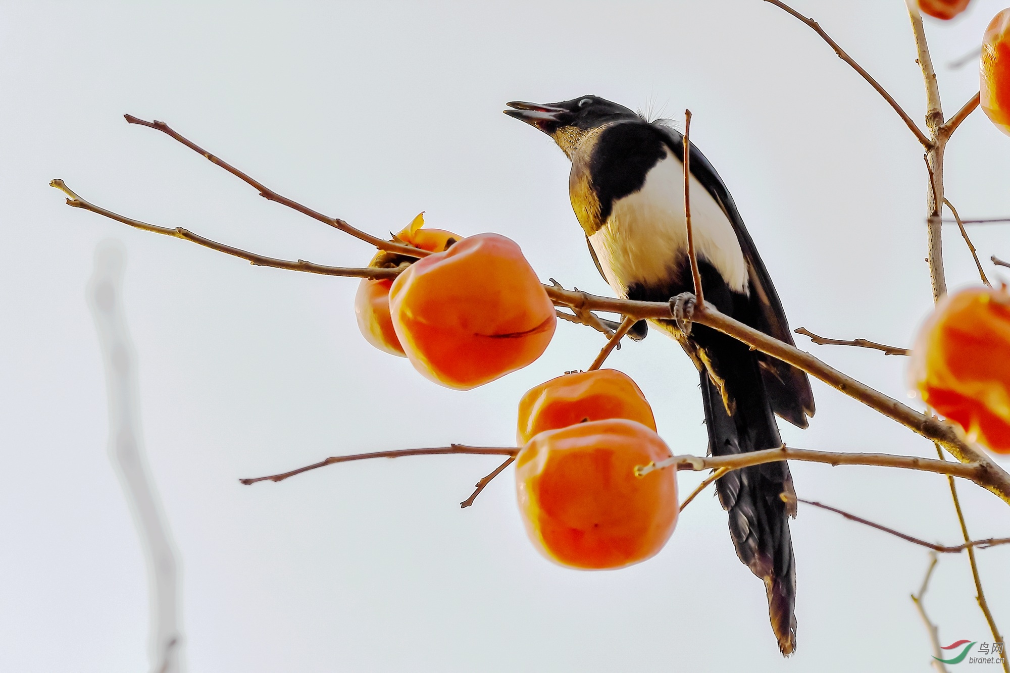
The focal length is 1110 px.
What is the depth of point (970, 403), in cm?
55.8
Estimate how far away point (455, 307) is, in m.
0.623
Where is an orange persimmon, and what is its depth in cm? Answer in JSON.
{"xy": [471, 312], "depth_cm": 62.5}
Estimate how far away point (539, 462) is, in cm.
59.2
